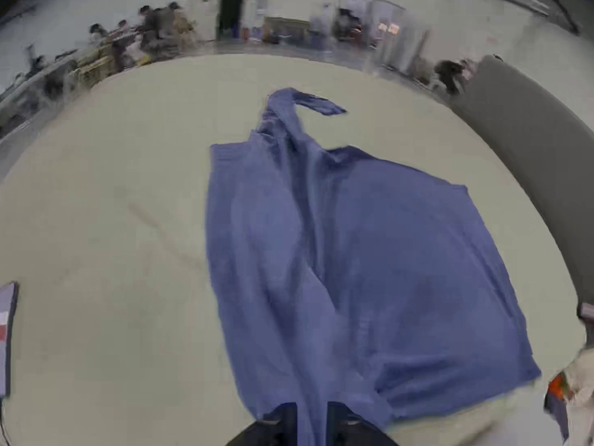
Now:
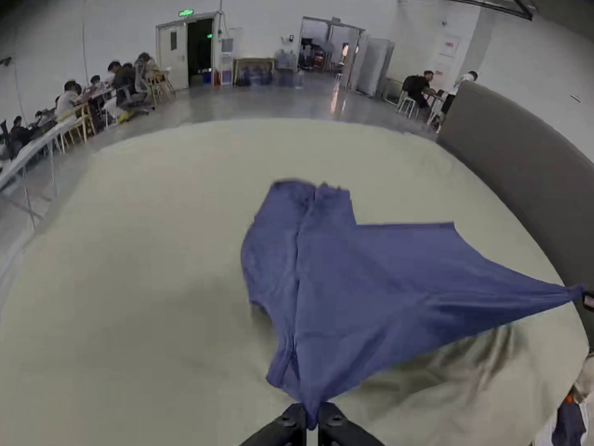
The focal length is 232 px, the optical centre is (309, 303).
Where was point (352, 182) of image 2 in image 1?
[347, 100]
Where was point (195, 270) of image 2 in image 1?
[169, 130]
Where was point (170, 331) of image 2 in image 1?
[127, 167]
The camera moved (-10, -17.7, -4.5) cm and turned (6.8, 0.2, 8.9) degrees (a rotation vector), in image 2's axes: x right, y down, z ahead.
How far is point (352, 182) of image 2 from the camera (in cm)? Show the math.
Match in image 1: (347, 100)
Lens distortion: too large to triangulate
Depth by eye ≈ 59.0 cm
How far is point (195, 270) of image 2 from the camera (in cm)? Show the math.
Match in image 1: (169, 130)
Lens distortion: too large to triangulate
Depth by eye ≈ 37.1 cm
